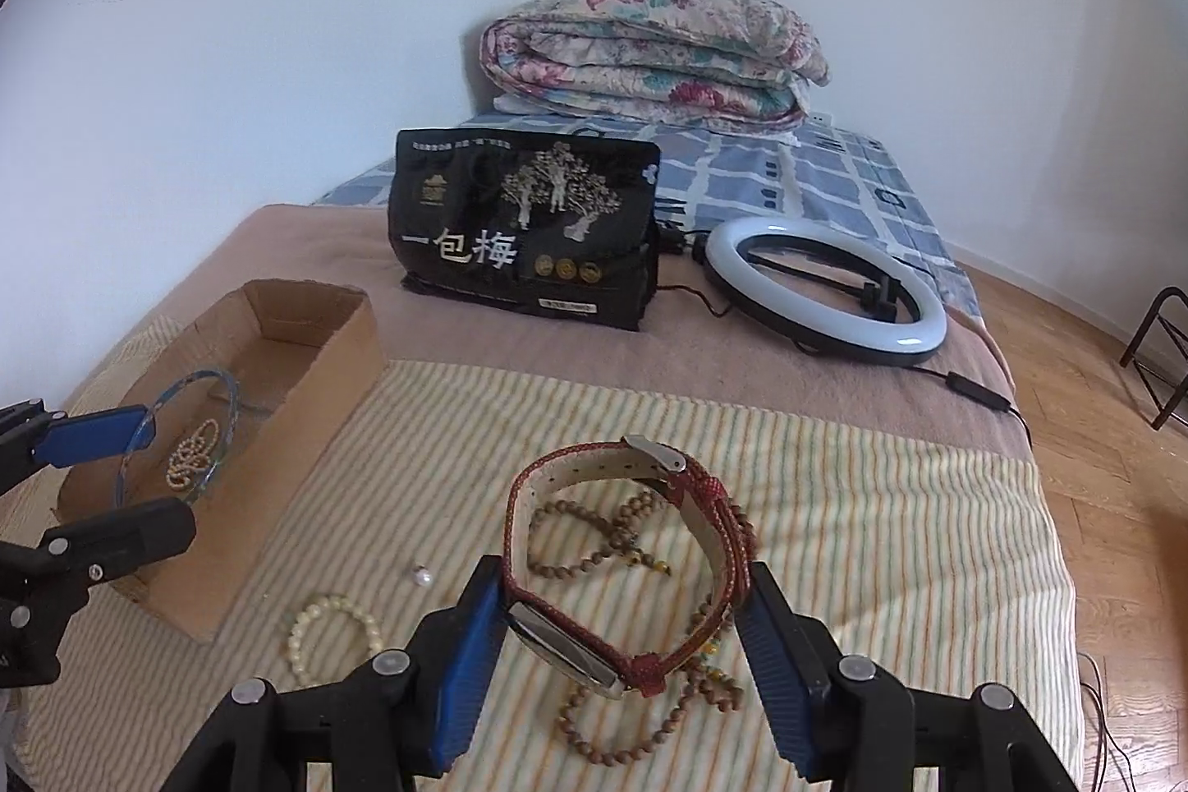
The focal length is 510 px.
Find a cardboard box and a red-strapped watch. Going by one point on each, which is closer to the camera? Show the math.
Cardboard box: at (301, 351), depth ≈ 36.3 cm
Red-strapped watch: at (557, 637), depth ≈ 10.4 cm
Compare the depths: 10.4 < 36.3
Answer: red-strapped watch
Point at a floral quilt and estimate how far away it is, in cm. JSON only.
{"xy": [730, 66], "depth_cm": 80.6}
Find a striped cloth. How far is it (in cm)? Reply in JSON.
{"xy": [926, 554], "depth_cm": 26.3}
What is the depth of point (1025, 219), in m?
1.14
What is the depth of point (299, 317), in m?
0.35
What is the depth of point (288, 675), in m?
0.20
